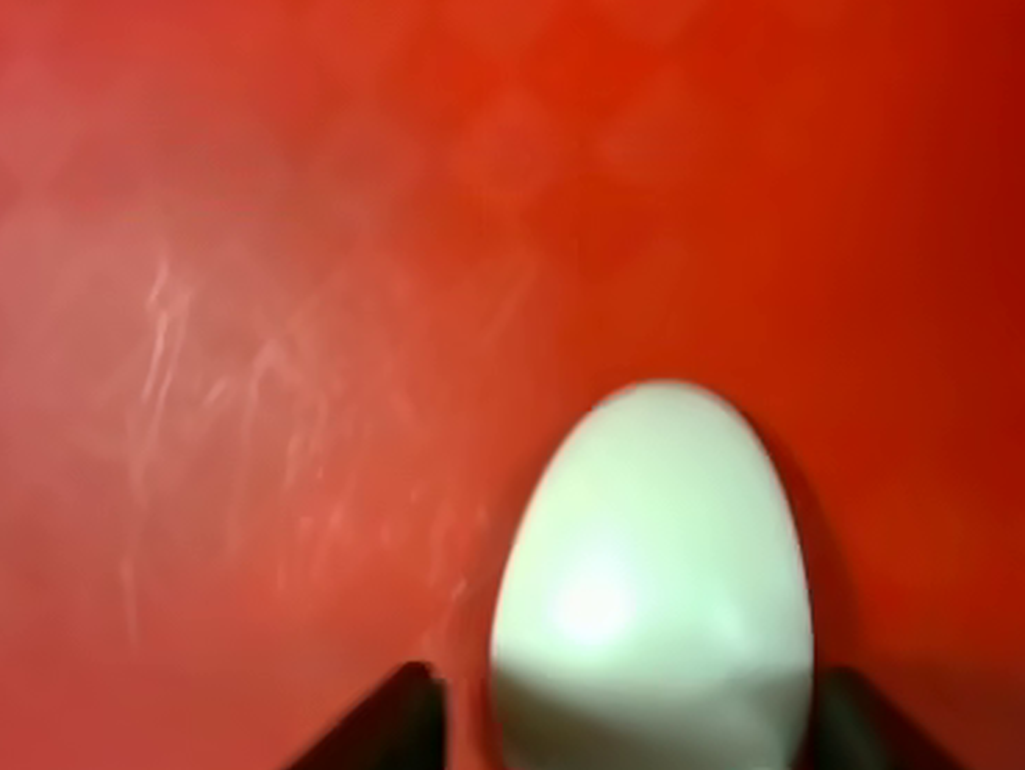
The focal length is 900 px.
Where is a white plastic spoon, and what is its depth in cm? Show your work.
Location: (651, 615)
Edge pixels: (493, 629), (809, 629)
Apparent size = 809 − 493 = 316 px
Actual size ≈ 3.2 cm
Distance = focal length × actual size ÷ apparent size = 900 × 3.2 ÷ 316 = 9.1 cm
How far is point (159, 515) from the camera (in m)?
0.11
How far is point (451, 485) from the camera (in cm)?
10.4
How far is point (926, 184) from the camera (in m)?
0.10
